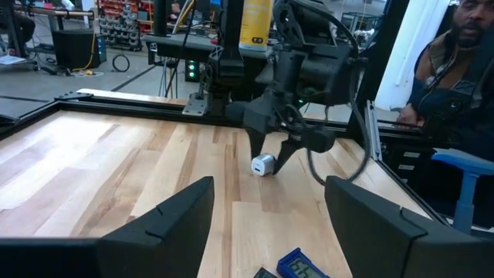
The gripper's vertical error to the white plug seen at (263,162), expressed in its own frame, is 5.0 in down.
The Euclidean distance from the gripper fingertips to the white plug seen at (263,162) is 12.8 in.
